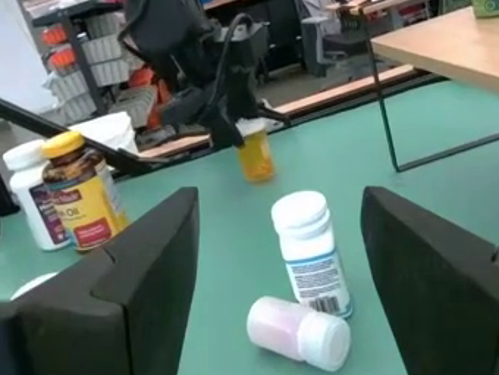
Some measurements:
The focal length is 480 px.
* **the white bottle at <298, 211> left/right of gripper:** right
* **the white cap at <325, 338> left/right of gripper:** right
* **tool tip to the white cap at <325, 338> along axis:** 5.0 inches
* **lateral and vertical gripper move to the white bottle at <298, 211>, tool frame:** 1.3 inches to the right; 4.4 inches down
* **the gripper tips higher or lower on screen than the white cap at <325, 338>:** higher
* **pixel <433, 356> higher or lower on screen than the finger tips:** lower
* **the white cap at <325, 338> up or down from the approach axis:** down
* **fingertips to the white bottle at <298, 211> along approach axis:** 7.2 inches
